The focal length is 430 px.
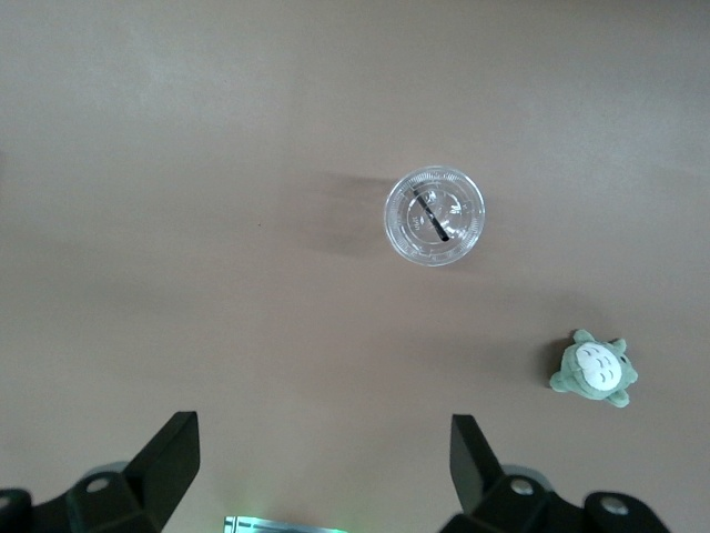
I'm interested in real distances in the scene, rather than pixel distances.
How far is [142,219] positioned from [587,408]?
0.681 m

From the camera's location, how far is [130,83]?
1.701 ft

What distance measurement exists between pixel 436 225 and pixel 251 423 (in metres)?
0.418

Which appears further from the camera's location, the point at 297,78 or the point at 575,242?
the point at 575,242

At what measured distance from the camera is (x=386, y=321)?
23.42 inches

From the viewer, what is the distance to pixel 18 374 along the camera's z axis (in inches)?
23.95

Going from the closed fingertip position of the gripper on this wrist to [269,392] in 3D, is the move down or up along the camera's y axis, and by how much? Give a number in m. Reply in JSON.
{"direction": "down", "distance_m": 0.120}

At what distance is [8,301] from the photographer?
22.93 inches

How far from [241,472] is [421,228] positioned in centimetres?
48.2

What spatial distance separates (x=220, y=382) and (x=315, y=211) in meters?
0.283

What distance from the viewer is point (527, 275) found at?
58.1 cm

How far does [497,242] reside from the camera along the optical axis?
570 millimetres

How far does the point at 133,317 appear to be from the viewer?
1.934 ft

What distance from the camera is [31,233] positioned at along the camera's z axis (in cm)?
56.0

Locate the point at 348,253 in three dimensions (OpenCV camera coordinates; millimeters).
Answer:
(-12, -19, 571)

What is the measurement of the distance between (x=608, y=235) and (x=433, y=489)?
1.484ft

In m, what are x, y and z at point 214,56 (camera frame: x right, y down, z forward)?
(-0.172, -0.255, 0.512)

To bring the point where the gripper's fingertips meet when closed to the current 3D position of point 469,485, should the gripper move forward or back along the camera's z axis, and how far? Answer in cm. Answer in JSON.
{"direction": "back", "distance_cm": 4.0}

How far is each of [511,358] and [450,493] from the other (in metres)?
0.241

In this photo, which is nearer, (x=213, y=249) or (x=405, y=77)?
(x=405, y=77)

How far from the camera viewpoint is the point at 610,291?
0.588m

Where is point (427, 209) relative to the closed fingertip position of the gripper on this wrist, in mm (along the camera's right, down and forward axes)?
(79, -117, 258)

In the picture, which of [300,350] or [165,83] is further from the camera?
[300,350]

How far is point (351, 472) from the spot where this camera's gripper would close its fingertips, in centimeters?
55.0

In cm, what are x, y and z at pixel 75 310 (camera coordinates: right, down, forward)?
(-38.8, 5.8, 58.6)
